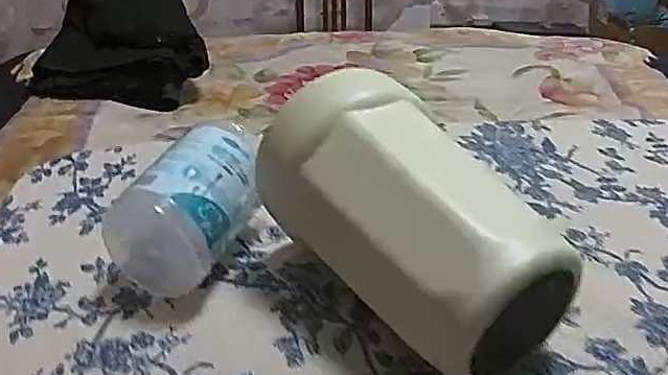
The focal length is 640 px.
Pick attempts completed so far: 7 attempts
<question>how wide the plastic bottle located at 187,211 is?</question>
<answer>Roughly 54 millimeters</answer>
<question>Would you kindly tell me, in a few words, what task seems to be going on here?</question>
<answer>Unclear; possibly handling containers</answer>
<question>Distance, the plastic bottle located at 187,211 to the pale green container located at 414,235?</question>
<answer>Roughly 104 millimeters</answer>
<question>What's the distance to the plastic bottle located at 187,211 from the camera position?</question>
<answer>Roughly 271 millimeters</answer>
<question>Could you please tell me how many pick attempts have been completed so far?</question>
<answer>7 attempts</answer>
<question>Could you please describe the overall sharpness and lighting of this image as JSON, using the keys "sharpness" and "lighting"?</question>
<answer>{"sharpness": "somewhat soft", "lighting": "dim indoor light"}</answer>
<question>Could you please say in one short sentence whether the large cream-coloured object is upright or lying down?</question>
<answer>It is lying on its side.</answer>
